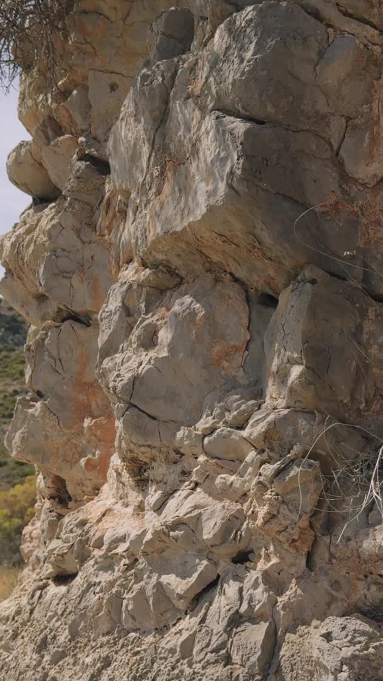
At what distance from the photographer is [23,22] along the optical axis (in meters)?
5.58

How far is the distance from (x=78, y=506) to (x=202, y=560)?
99.1 inches

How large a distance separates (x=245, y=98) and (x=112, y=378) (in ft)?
5.19

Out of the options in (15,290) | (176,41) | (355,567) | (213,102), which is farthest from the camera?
(15,290)

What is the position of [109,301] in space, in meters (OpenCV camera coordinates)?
(-0.49, -0.23, 4.41)

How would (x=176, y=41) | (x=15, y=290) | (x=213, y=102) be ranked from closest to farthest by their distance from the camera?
(x=213, y=102) < (x=176, y=41) < (x=15, y=290)

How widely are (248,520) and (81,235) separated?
10.2 feet

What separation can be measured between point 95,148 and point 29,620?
3329 millimetres

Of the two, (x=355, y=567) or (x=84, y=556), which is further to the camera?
(x=84, y=556)

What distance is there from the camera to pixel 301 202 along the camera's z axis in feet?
10.7

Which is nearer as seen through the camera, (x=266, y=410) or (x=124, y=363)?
(x=266, y=410)

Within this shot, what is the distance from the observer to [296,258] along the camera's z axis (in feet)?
10.5

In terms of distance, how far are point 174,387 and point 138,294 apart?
2.31 feet

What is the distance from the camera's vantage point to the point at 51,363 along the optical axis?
569 cm

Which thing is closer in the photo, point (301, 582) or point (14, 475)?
point (301, 582)

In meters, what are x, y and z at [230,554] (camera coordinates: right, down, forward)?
(0.17, 0.92, 3.20)

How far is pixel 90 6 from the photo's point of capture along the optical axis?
552 centimetres

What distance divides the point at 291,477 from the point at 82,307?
2965 mm

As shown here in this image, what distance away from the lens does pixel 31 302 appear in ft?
20.4

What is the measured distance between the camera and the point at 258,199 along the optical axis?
3176 mm

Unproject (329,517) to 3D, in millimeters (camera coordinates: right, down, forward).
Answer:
(564, 726, 3033)

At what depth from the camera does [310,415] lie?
10.1 ft

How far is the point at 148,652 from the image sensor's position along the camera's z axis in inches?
130
